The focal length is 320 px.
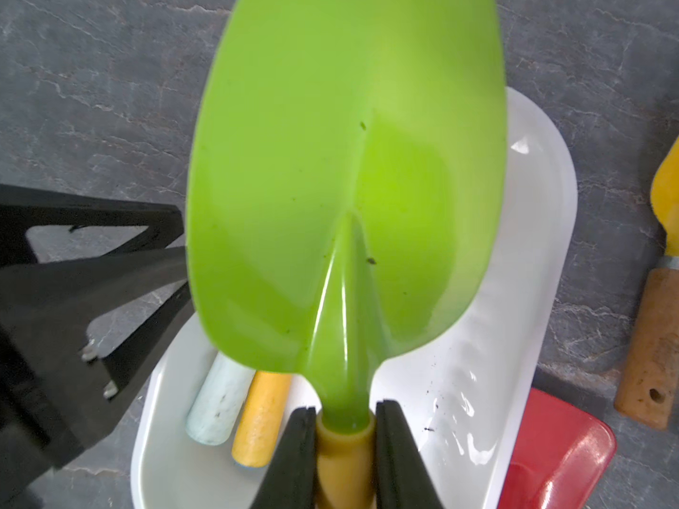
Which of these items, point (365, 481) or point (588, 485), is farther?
point (588, 485)

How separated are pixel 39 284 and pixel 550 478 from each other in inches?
10.45

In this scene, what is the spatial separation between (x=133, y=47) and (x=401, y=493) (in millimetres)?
298

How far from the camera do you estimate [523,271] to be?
15.6 centimetres

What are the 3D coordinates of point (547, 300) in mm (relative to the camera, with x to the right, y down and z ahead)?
(91, 19, 139)

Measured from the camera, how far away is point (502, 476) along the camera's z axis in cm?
14.1

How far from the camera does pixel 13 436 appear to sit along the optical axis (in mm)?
92

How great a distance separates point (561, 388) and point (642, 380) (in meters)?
0.041

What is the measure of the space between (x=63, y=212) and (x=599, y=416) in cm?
30.5

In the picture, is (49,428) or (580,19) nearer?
(49,428)

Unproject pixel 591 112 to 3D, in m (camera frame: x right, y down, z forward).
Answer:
(0.161, -0.084, 0.200)

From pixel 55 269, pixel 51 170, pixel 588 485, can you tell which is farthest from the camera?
pixel 51 170

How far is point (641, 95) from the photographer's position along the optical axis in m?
0.197

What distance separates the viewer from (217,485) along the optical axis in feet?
0.614

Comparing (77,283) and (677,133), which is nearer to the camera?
(77,283)

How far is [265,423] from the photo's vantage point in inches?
7.41

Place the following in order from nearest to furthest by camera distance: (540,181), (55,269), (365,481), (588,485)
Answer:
(365,481) → (55,269) → (540,181) → (588,485)

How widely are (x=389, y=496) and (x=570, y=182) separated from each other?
139 mm

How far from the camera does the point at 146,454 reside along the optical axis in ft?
0.506

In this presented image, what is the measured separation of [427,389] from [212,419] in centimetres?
13.0

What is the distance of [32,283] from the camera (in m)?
0.091

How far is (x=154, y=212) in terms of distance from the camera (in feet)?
0.531

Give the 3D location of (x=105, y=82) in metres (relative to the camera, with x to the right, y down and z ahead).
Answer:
(-0.171, -0.117, 0.235)
